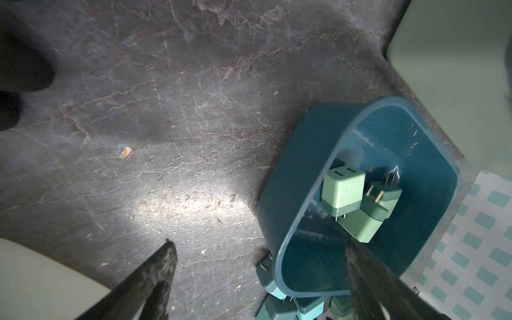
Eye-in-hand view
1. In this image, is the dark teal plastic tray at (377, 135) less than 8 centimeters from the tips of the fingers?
no
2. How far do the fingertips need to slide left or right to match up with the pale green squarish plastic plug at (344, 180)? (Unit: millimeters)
89 millimeters to the right
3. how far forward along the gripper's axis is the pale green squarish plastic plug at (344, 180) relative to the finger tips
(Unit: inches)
roughly 3.7 inches
